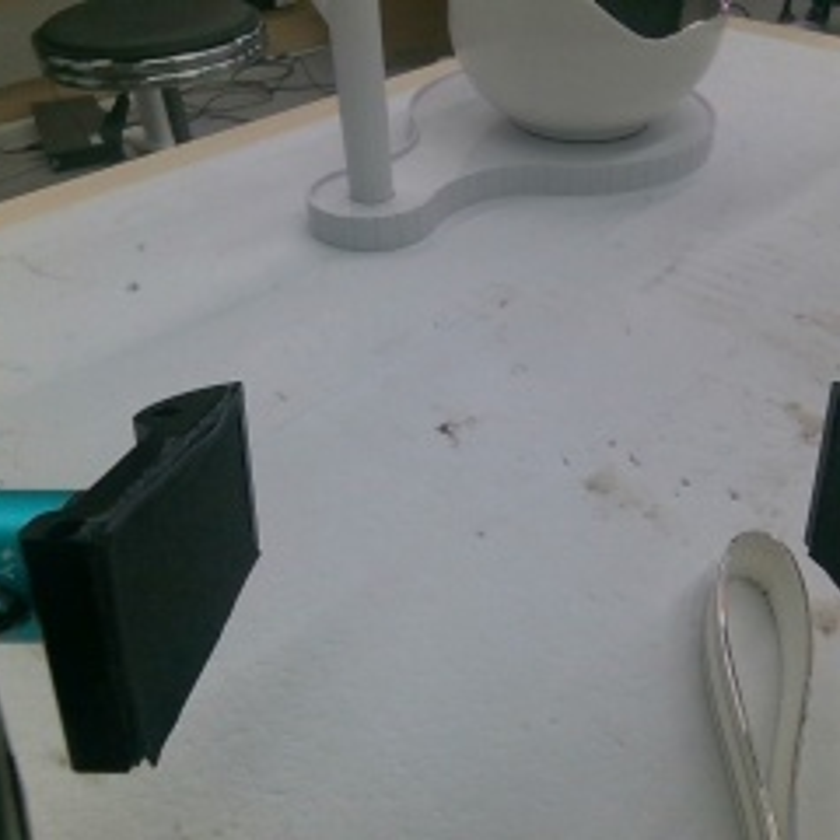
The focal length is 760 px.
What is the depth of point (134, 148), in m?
1.94
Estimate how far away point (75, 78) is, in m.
1.00
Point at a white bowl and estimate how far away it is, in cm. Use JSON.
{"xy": [572, 75], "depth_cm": 34.1}
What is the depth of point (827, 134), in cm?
42.9
